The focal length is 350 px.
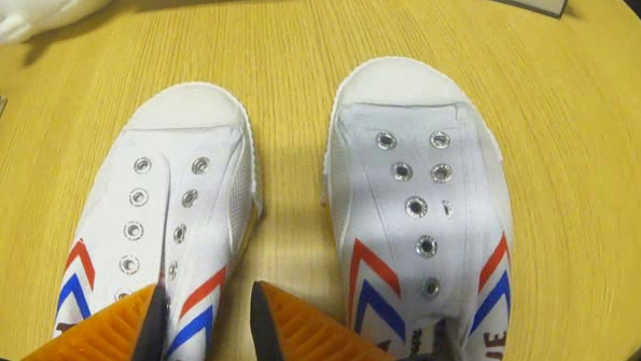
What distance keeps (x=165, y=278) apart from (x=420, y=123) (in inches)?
5.24

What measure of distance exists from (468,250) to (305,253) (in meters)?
0.082

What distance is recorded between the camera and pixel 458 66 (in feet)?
0.725

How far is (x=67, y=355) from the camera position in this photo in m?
0.071

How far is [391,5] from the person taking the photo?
0.819 feet

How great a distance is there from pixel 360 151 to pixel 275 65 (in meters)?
0.118

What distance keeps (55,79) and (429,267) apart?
13.15 inches

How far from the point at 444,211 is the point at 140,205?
0.422 ft

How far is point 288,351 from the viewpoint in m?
0.097

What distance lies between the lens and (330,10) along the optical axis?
25.0 centimetres

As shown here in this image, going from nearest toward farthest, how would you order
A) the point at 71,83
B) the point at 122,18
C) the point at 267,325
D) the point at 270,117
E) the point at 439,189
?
the point at 267,325 < the point at 439,189 < the point at 270,117 < the point at 71,83 < the point at 122,18

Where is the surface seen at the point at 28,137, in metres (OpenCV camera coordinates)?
(-0.236, -0.038, 0.216)

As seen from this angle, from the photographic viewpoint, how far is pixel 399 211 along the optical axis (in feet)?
0.451

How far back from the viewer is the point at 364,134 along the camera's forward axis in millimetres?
154

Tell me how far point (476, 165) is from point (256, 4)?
0.229m

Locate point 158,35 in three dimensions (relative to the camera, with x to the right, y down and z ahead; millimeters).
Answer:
(-130, -143, 252)

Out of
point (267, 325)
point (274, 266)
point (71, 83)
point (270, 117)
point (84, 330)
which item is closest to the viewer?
point (84, 330)

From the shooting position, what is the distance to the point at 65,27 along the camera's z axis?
0.908ft

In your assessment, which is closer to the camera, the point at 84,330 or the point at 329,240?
the point at 84,330

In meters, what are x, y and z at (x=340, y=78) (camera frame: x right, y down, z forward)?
(0.016, -0.074, 0.221)

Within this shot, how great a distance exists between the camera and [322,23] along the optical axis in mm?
244

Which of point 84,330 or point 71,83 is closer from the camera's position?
point 84,330

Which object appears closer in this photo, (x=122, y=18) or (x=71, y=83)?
(x=71, y=83)
